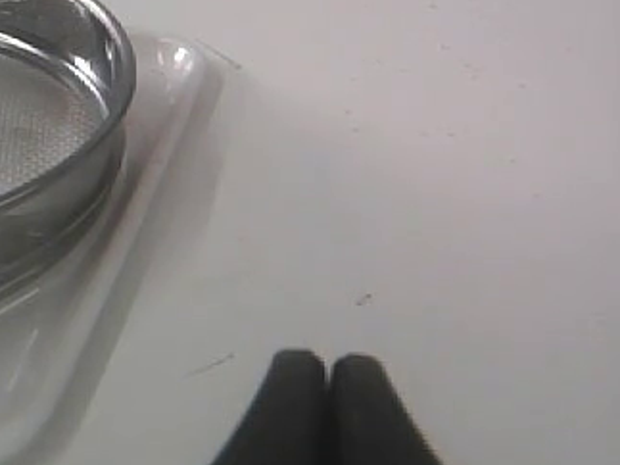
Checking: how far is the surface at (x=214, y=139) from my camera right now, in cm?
Approximately 42.3 centimetres.
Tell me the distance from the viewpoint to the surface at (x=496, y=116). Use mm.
Maybe 454 millimetres.
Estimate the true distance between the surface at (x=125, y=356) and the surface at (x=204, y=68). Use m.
~0.179 metres
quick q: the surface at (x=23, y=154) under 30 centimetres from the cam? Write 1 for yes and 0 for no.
0
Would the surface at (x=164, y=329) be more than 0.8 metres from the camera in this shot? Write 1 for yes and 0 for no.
0
